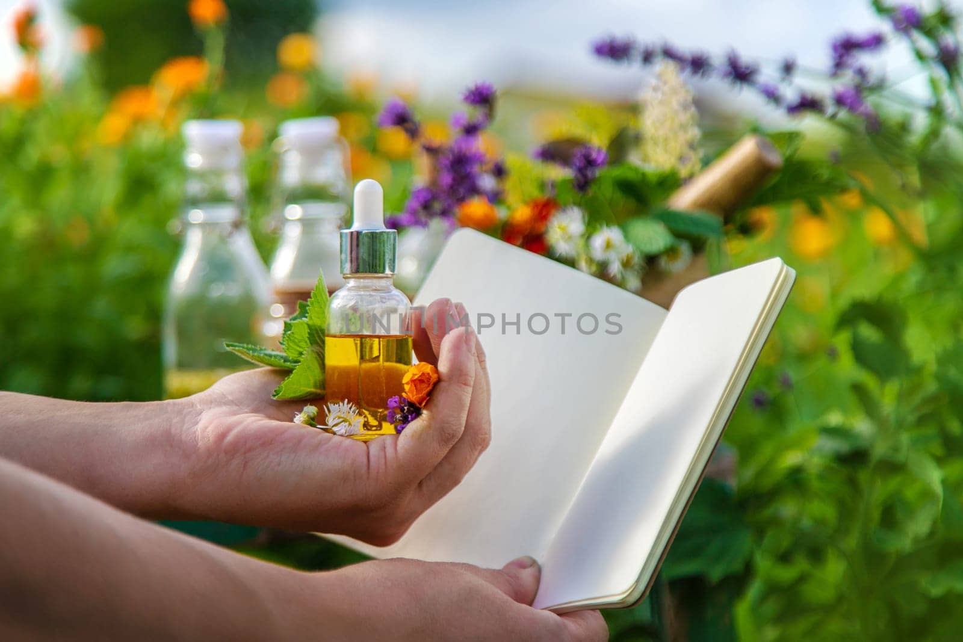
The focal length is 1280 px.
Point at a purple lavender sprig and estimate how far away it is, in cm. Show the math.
Pixel: (450, 160)
Edge pixels: (425, 225), (476, 83)
Span in pixels = sqrt((476 - 425)^2 + (225 - 83)^2) = 151 px
Real span: about 8.1 cm
Depth = focal length * real span / span in pixels = 1280 * 8.1 / 151 = 68.7 cm
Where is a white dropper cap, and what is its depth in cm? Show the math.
Pixel: (369, 235)
Edge pixels: (368, 274), (369, 178)
Span in pixels = sqrt((369 - 368)^2 + (274 - 178)^2) = 96 px
Real span: about 3.6 cm
Depth = focal length * real span / span in pixels = 1280 * 3.6 / 96 = 48.0 cm
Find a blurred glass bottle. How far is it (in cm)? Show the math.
Pixel: (213, 265)
Edge pixels: (203, 388), (221, 120)
Span in pixels = sqrt((221 - 203)^2 + (388 - 120)^2) = 269 px
Real span: about 16.4 cm
Depth = focal length * real span / span in pixels = 1280 * 16.4 / 269 = 78.0 cm
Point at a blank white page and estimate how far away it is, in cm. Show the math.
Pixel: (662, 435)
Edge pixels: (563, 608), (771, 259)
Span in pixels = sqrt((771 - 563)^2 + (608 - 259)^2) = 406 px
Real span: about 14.8 cm
Depth = focal length * real span / span in pixels = 1280 * 14.8 / 406 = 46.7 cm
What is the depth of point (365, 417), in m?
0.476
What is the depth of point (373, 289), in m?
0.484
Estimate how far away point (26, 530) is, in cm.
37.4
